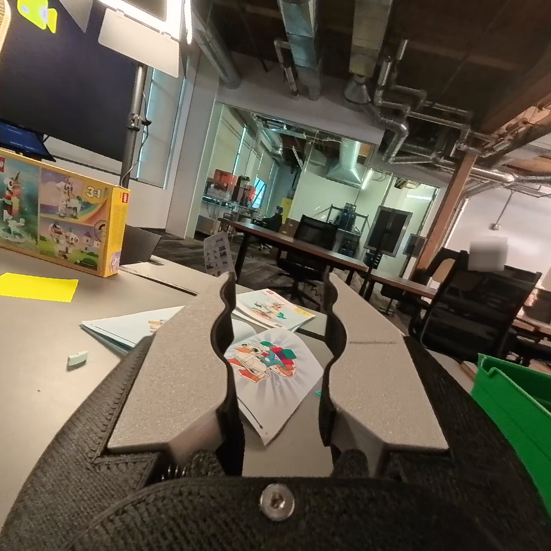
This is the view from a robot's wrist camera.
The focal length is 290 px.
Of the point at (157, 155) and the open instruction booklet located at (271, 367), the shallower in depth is the open instruction booklet located at (271, 367).
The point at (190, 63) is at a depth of 5.0 m.
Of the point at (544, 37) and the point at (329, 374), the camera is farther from the point at (544, 37).
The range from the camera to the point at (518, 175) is 4.9 m.
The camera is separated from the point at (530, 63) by 3.3 m.
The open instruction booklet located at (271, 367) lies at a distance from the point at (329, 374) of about 0.2 m.
